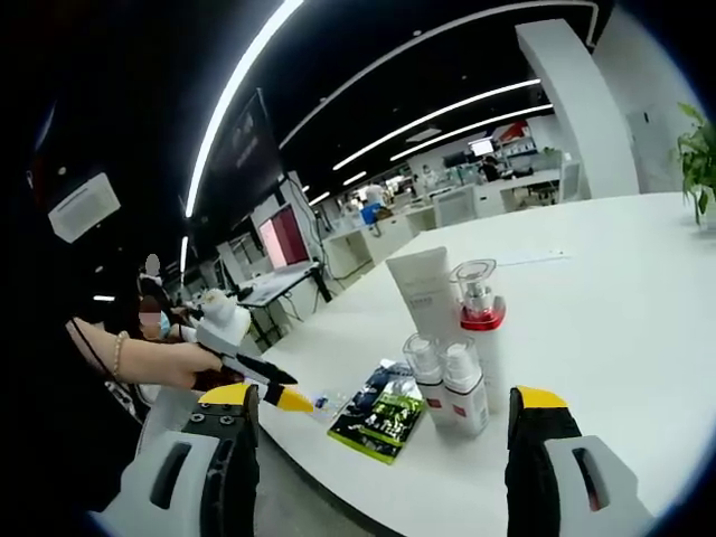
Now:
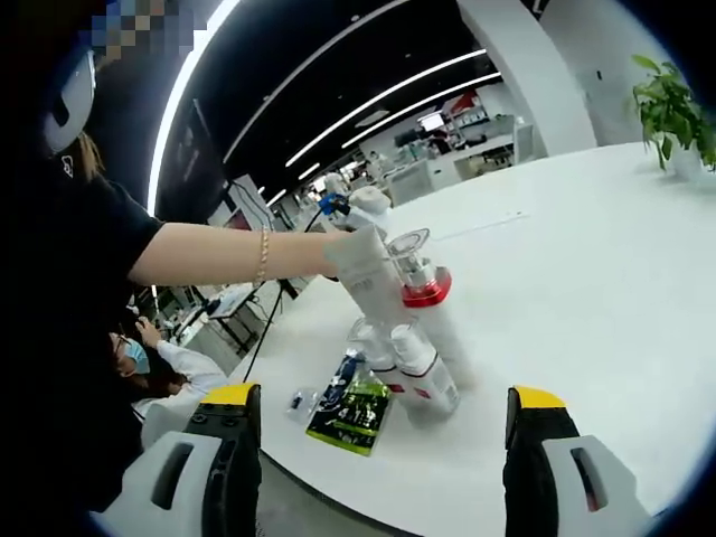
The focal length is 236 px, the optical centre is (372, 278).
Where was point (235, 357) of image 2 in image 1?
[254, 345]
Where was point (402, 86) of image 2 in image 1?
[456, 107]
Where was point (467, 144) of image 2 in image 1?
[514, 175]
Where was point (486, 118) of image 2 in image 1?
[534, 149]
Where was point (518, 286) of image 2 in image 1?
[553, 325]
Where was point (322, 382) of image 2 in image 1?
[352, 387]
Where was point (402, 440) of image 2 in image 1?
[427, 453]
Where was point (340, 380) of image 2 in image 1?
[371, 388]
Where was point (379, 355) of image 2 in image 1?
[429, 369]
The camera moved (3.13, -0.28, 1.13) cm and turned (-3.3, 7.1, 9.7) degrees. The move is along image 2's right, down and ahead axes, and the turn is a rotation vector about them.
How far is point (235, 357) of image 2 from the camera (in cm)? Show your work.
In image 1: (254, 345)
Lens distortion: too large to triangulate
Depth ≈ 162.9 cm
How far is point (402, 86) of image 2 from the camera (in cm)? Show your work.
In image 1: (456, 107)
Lens distortion: too large to triangulate
Depth ≈ 369.3 cm
